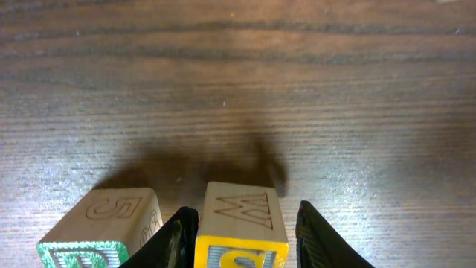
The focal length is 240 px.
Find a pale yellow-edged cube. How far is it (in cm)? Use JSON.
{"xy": [242, 239], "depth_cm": 7.6}
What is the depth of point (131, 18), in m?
0.082
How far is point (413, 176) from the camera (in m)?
0.103
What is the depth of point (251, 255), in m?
0.078
